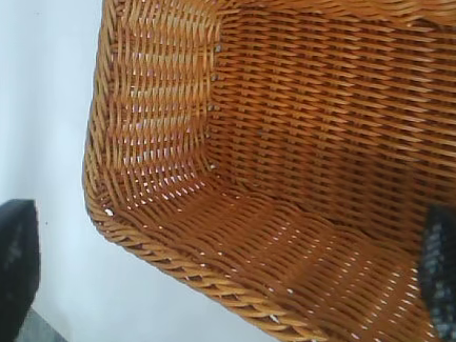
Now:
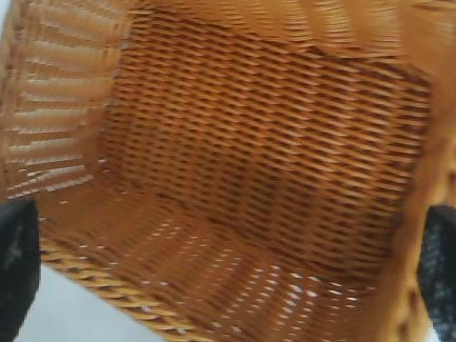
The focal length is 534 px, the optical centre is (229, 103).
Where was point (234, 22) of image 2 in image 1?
[326, 6]
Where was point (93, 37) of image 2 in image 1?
[186, 43]
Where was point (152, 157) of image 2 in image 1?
[261, 158]
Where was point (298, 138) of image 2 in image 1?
[419, 123]
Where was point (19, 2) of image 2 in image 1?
[110, 17]
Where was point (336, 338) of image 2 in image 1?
out of view
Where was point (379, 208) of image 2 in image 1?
out of view
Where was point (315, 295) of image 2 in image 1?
out of view
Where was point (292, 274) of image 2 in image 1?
hidden
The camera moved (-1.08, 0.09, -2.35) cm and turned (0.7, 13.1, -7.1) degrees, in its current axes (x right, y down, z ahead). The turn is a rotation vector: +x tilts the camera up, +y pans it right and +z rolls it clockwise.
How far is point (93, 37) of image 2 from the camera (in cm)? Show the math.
In image 1: (186, 43)
Lens distortion: small
Without the rotation = (186, 43) rotated by (-0.7, -13.1, 7.1) degrees = (67, 34)
Parallax in x = 67 − 93 = -26 px
Pixels from centre = 67 − 229 = -162 px
Depth = (focal length × move right − pixels from centre × move ahead) / parallax = (534 × (-1.08) − (-162) × (-2.35)) / (-26) = (-576.72 − 380.7) / (-26) = -957.42 / (-26) = 36.8 cm
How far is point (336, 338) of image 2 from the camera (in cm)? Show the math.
In image 1: out of view, so can't triangulate
Depth ≈ 25.8 cm
